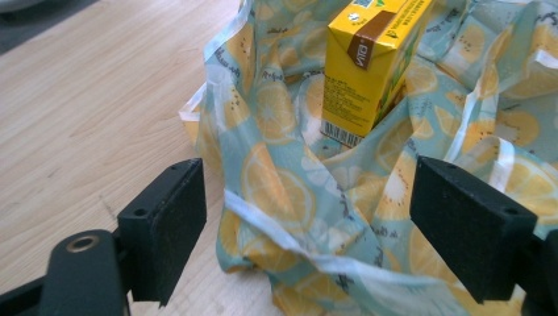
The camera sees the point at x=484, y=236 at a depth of 6.5cm.
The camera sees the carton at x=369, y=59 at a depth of 15.8cm.
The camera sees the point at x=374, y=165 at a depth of 21.5cm.
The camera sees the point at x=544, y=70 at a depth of 18.5cm.
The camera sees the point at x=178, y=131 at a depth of 26.5cm.
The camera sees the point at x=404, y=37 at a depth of 14.9cm.
